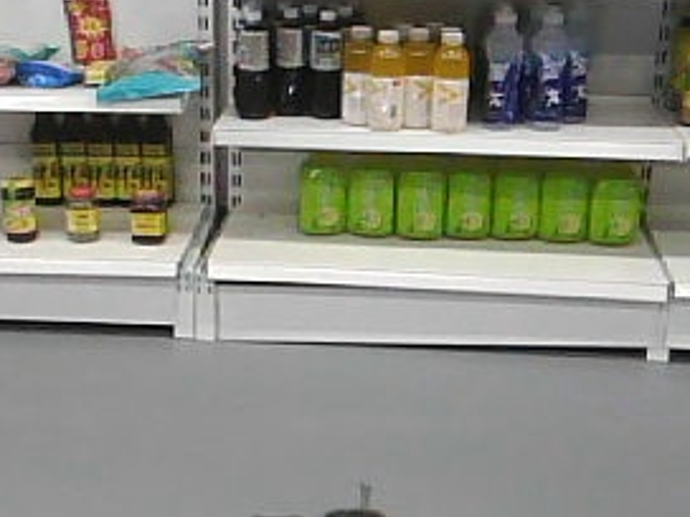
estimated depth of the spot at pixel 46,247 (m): 2.55
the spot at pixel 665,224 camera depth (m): 2.71
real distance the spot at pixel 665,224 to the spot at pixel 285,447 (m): 1.07
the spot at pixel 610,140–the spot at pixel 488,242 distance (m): 0.35
